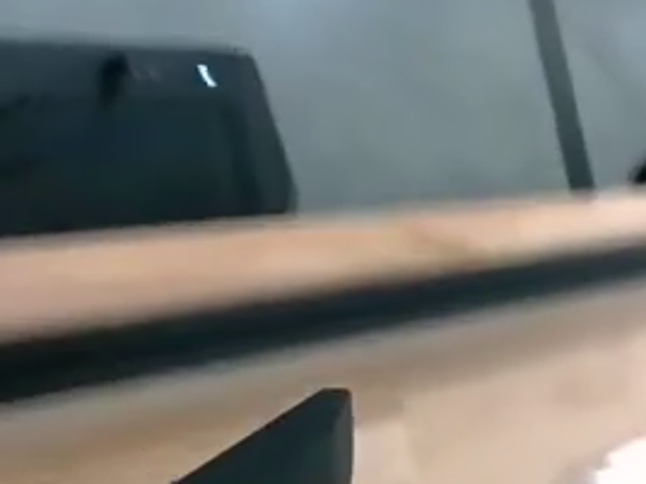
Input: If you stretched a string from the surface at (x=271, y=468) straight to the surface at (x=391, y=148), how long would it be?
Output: 130.7 cm
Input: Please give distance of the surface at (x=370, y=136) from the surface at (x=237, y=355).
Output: 111.2 cm
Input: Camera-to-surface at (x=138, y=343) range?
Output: 24.8 cm
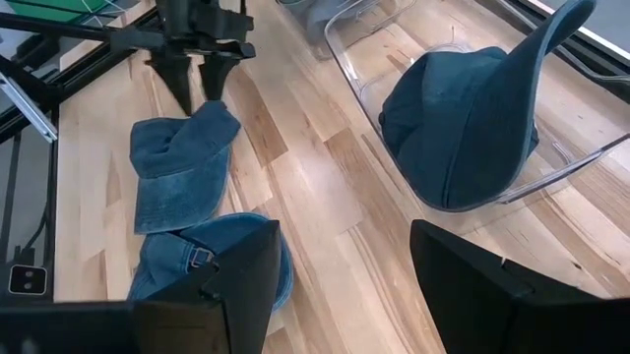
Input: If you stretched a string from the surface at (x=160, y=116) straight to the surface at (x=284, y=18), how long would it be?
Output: 27.3 cm
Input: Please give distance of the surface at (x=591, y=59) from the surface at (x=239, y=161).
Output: 42.1 cm
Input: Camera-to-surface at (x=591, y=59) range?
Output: 32.8 cm
